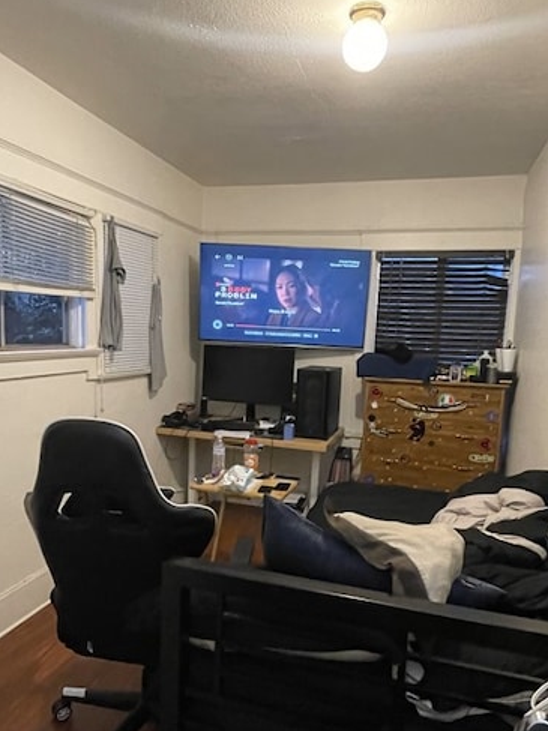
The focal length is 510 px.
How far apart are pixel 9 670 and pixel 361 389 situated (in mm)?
2861

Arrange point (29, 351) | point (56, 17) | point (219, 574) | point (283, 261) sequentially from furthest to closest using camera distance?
point (283, 261), point (29, 351), point (56, 17), point (219, 574)

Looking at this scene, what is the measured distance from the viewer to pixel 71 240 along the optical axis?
8.81 ft

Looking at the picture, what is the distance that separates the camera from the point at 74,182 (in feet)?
8.76

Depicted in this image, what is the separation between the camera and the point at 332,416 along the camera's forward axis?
371 cm

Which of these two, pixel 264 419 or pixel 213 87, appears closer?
pixel 213 87

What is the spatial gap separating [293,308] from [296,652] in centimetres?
297

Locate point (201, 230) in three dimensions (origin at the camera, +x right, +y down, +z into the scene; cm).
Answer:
(-60, -109, 420)

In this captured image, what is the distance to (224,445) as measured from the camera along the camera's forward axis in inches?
138

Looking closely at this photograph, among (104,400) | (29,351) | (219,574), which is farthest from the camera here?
(104,400)

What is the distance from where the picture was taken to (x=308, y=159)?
3.47 meters

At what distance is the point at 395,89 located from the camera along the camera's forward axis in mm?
2406

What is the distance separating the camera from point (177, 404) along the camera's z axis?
3933 millimetres

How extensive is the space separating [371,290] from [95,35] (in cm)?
254

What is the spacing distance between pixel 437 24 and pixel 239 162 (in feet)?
6.11

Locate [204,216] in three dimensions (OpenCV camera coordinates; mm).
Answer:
(-572, -1199, 4205)

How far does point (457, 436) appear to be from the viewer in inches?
131

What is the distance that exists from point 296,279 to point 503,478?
2.02 meters

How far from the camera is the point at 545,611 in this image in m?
1.34

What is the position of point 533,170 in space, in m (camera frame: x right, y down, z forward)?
(1.67, -1.25, 3.39)

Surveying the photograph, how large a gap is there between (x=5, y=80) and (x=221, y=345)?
216 cm

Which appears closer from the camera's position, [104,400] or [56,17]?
[56,17]

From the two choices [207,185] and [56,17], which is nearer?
[56,17]
